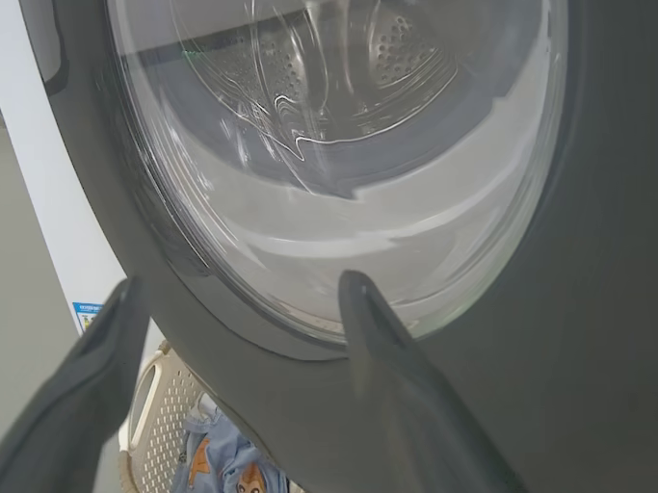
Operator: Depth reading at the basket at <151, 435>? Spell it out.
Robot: four hundred fifty-three millimetres
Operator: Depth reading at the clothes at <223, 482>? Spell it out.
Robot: four hundred fifty-seven millimetres
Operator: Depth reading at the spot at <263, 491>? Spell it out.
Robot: four hundred seventy-three millimetres
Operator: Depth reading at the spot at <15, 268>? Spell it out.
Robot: seven hundred twenty-three millimetres
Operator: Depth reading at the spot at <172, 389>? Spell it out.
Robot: five hundred millimetres
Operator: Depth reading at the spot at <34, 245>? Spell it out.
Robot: seven hundred fifty-nine millimetres
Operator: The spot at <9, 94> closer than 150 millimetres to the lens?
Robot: no
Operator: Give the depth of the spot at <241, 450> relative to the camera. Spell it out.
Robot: four hundred seventy-four millimetres
